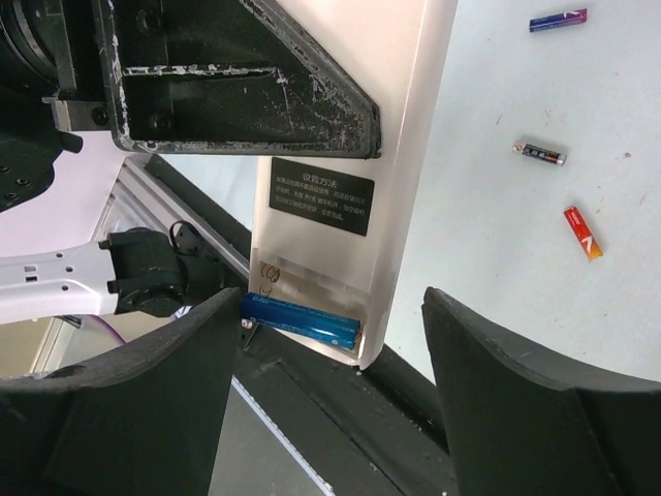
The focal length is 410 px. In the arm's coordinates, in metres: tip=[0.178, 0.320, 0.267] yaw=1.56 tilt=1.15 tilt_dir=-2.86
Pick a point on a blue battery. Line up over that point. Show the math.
Blue battery: at (322, 326)
Going straight down, the gripper lands at: (331, 296)
Gap right in the picture: about 0.004 m
Gap up in the picture: about -0.010 m
Picture right, in the arm's axes = (cos(yaw), sin(yaw)) = (cos(1.56), sin(1.56)) = (0.011, 1.000)
Picture up, in the arm's axes = (-sin(yaw), cos(yaw)) = (-1.000, 0.011)
Move = gap right * picture right + gap up * picture up = 0.004 * (0.011, 1.000) + (-0.010) * (-1.000, 0.011) = (0.010, 0.004) m
Goal = tip + move = (0.178, 0.320) + (0.010, 0.004) = (0.188, 0.324) m
Length of the move = sqrt(0.010^2 + 0.004^2) = 0.011 m
Already lined up (within 0.02 m)? 0.011 < 0.02, so yes
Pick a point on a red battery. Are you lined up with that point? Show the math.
Red battery: at (574, 219)
Going straight down, the gripper lands at: (331, 296)
Gap right in the picture: about 0.071 m
Gap up in the picture: about 0.070 m
Picture right, in the arm's axes = (cos(yaw), sin(yaw)) = (cos(1.56), sin(1.56)) = (0.011, 1.000)
Picture up, in the arm's axes = (-sin(yaw), cos(yaw)) = (-1.000, 0.011)
Move = gap right * picture right + gap up * picture up = 0.071 * (0.011, 1.000) + 0.070 * (-1.000, 0.011) = (-0.069, 0.072) m
Goal = tip + move = (0.178, 0.320) + (-0.069, 0.072) = (0.109, 0.392) m
Length of the move = sqrt((-0.069)^2 + 0.072^2) = 0.100 m
Lined up (within 0.02 m)? 0.100 >= 0.02, so no
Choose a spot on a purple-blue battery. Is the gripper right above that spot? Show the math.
Purple-blue battery: at (572, 18)
Going straight down, the gripper lands at: (331, 296)
Gap right in the picture: about 0.087 m
Gap up in the picture: about 0.235 m
Picture right, in the arm's axes = (cos(yaw), sin(yaw)) = (cos(1.56), sin(1.56)) = (0.011, 1.000)
Picture up, in the arm's axes = (-sin(yaw), cos(yaw)) = (-1.000, 0.011)
Move = gap right * picture right + gap up * picture up = 0.087 * (0.011, 1.000) + 0.235 * (-1.000, 0.011) = (-0.234, 0.090) m
Goal = tip + move = (0.178, 0.320) + (-0.234, 0.090) = (-0.056, 0.410) m
Length of the move = sqrt((-0.234)^2 + 0.090^2) = 0.251 m
Lined up (within 0.02 m)? 0.251 >= 0.02, so no
